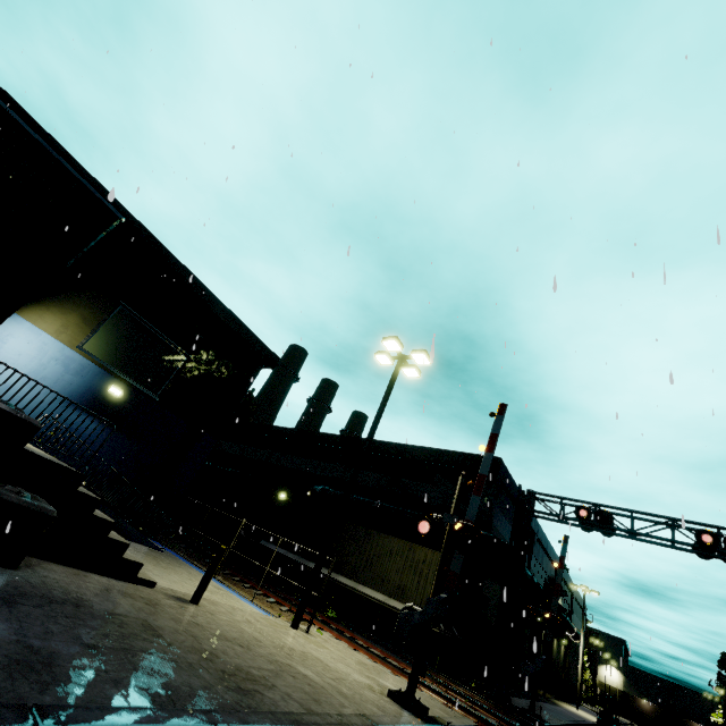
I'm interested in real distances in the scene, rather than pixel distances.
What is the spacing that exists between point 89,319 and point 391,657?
17.4m

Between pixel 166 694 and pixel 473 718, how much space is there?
896cm

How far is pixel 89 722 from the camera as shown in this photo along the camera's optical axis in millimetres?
2826

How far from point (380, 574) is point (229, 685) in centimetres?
1347

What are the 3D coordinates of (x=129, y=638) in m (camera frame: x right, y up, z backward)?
(-3.04, -3.59, -4.73)

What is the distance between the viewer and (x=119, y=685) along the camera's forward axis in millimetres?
3557

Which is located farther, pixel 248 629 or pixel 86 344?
pixel 86 344

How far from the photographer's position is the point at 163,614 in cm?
632

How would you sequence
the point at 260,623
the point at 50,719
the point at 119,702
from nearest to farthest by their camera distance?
the point at 50,719
the point at 119,702
the point at 260,623

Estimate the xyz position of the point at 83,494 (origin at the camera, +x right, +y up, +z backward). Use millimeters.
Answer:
(-5151, -2414, -6688)

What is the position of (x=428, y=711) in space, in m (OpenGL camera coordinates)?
(1.38, -7.38, -7.68)

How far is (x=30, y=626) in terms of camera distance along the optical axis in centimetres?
388

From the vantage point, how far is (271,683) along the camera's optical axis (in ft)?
17.8

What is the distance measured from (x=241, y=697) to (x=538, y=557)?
32.3 metres

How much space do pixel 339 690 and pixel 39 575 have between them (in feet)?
17.6

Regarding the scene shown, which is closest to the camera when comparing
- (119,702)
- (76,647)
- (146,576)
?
(119,702)

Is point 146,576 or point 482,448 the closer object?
point 146,576

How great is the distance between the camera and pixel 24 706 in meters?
2.68

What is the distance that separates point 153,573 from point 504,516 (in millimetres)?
20314

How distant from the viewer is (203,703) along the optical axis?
395 cm

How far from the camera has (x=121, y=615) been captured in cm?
538

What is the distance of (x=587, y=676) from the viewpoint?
218ft

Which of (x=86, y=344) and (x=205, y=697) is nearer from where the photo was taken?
(x=205, y=697)
